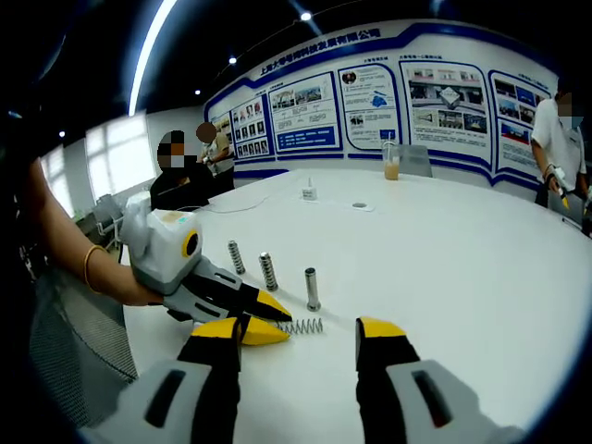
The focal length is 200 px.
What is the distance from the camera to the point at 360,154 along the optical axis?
7.048ft

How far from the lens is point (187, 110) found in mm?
3638

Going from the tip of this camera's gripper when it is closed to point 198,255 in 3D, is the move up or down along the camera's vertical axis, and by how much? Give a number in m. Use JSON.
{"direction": "up", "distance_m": 0.032}

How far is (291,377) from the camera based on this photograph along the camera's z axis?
143mm

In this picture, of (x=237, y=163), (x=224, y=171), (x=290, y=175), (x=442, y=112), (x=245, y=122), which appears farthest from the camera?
(x=237, y=163)

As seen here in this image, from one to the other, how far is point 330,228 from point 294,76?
273.4 centimetres

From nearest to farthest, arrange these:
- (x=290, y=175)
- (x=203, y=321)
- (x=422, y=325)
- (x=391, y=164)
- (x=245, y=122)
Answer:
(x=203, y=321)
(x=422, y=325)
(x=391, y=164)
(x=290, y=175)
(x=245, y=122)

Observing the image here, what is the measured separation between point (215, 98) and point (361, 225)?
4.670 m

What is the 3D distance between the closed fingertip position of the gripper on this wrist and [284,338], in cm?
7.8

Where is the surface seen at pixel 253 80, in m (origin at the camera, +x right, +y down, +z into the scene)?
(-0.775, -2.548, 2.552)

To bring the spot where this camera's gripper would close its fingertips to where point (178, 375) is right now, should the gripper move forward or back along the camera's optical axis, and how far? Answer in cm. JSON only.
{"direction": "back", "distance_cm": 7.8}

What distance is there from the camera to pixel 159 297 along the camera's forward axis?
0.146m

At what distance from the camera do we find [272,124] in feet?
9.082

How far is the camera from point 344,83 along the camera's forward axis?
179.1 centimetres

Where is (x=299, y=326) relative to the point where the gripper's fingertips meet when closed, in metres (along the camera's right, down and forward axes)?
(-0.004, 0.049, 0.074)

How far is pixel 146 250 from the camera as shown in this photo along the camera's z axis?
0.130 meters

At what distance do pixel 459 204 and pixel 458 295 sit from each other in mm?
434

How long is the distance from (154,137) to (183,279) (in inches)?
196.99

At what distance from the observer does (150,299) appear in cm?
14.3

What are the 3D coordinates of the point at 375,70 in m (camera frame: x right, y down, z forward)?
(0.835, -1.740, 1.491)

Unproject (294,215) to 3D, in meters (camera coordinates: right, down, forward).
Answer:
(-0.012, -0.034, 0.516)

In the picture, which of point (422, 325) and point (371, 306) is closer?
point (422, 325)

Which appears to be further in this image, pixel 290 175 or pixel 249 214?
pixel 290 175

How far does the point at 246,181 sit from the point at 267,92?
1.923m

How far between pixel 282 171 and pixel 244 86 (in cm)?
182.2

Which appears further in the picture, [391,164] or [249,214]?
[391,164]

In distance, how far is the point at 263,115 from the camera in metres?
2.792
